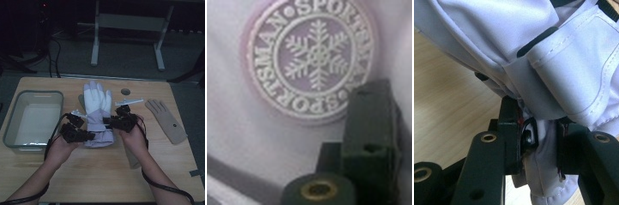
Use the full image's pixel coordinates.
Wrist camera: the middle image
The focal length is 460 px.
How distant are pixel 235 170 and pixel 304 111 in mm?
21

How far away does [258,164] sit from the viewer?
102mm

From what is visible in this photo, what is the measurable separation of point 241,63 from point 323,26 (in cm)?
1.8

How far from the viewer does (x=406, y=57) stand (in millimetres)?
90

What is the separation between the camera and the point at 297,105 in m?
0.097

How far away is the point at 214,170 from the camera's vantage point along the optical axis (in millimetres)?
104

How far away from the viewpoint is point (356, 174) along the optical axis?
7.6 centimetres

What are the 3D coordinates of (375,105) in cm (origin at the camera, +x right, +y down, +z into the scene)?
(1.3, 0.1, 8.8)

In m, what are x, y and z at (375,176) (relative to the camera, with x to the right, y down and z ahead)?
(0.011, 0.013, 0.076)

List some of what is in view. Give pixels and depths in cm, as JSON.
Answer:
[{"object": "round snowflake badge", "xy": [312, 53], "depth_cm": 9.2}]

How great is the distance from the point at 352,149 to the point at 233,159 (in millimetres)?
35

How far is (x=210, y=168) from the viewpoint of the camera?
4.11 inches

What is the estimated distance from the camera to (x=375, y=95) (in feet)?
0.299

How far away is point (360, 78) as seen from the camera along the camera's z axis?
95mm
